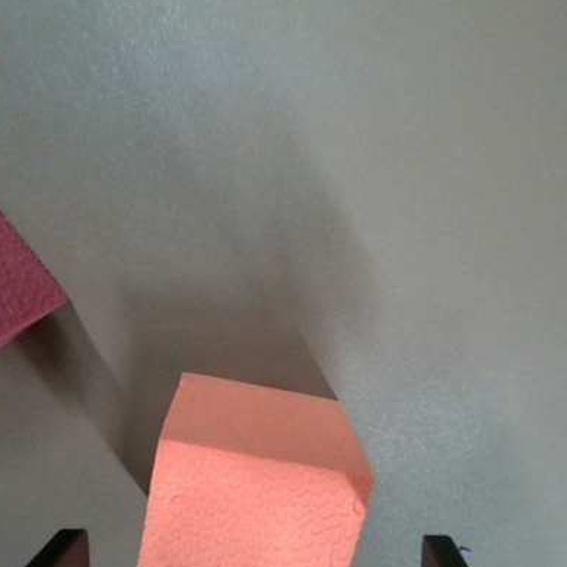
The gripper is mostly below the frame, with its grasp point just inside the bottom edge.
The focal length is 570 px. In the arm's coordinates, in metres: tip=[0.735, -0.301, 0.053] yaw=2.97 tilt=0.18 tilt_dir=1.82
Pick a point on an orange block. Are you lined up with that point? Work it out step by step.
Orange block: pixel (252, 525)
Spot straight below the gripper: (256, 563)
Gap right in the picture ~ 0.000 m
Gap up in the picture ~ 0.016 m
Picture right, in the arm's axes = (cos(yaw), sin(yaw)) = (cos(2.97), sin(2.97)) = (-0.985, 0.171)
Picture up, in the arm's axes = (-sin(yaw), cos(yaw)) = (-0.171, -0.985)
Move = gap right * picture right + gap up * picture up = 0.000 * (-0.985, 0.171) + 0.016 * (-0.171, -0.985) = (-0.003, -0.016) m
Goal = tip + move = (0.735, -0.301) + (-0.003, -0.016) = (0.732, -0.317) m
Length of the move = sqrt((-0.003)**2 + (-0.016)**2) = 0.016 m
Lined up (within 0.02 m)? 0.016 < 0.02, so yes
